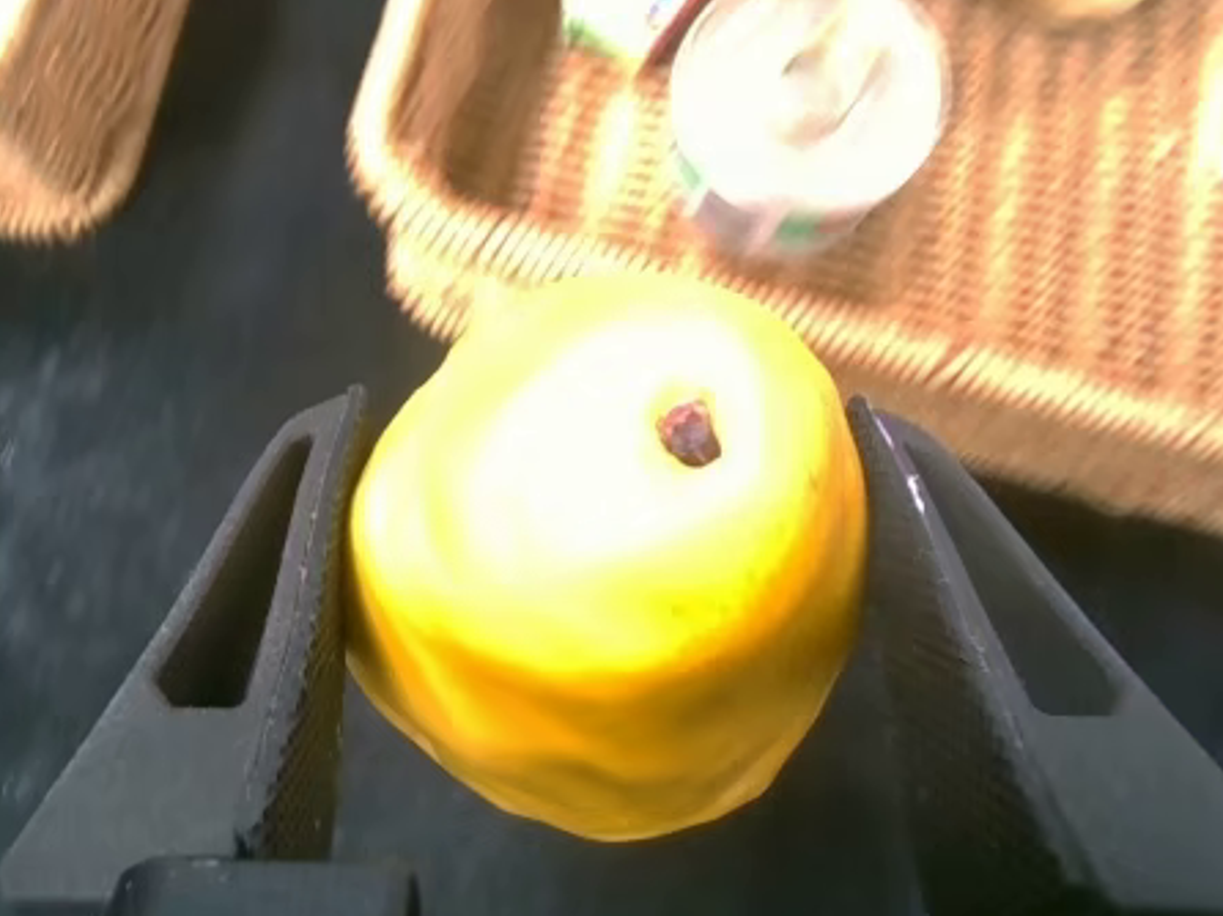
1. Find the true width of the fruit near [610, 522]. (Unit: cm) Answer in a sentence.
Edge to edge, the fruit near [610, 522] spans 6.3 cm.
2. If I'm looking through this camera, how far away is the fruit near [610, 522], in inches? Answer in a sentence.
From the viewpoint of this photo, the fruit near [610, 522] is 3.7 in away.
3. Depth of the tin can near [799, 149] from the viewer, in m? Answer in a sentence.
The tin can near [799, 149] is at a depth of 0.218 m.
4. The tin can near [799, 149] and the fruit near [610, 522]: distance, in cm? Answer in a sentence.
The distance separating the tin can near [799, 149] and the fruit near [610, 522] is roughly 16.0 cm.
